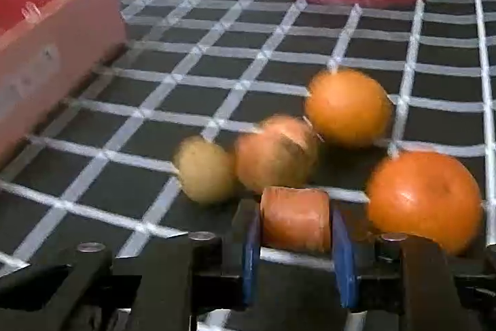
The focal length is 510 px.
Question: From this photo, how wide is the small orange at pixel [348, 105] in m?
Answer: 0.039 m

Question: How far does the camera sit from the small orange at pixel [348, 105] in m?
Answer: 0.223 m

